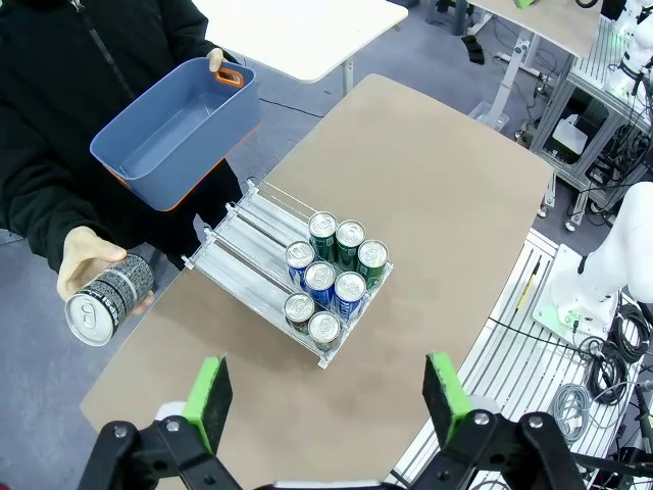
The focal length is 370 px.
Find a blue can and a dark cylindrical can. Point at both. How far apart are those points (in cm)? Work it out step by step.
Blue can: pixel (350, 285), depth ≈ 59.3 cm
Dark cylindrical can: pixel (322, 224), depth ≈ 64.3 cm
Offset in the image plane ≈ 11.2 cm
Depth offset = 64.3 - 59.3 = 5.0 cm
Distance = sqrt(offset in the image plane^2 + depth offset^2) = sqrt(11.2^2 + 5.0^2) = 12.3 cm
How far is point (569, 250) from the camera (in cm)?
88.2
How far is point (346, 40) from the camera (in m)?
1.103
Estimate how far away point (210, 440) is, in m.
0.115
